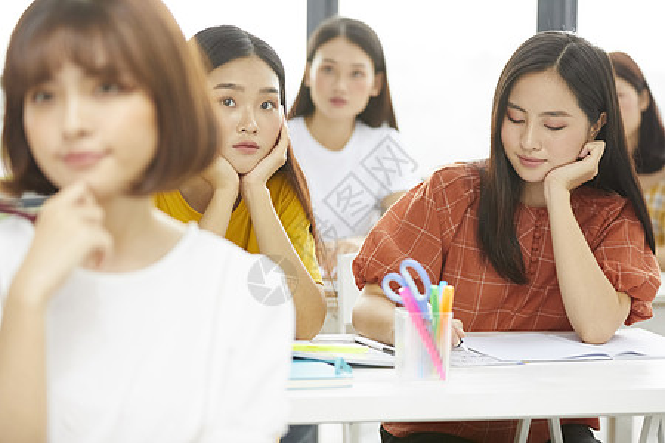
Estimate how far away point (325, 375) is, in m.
2.667
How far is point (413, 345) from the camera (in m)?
2.701
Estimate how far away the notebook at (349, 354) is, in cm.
282.1
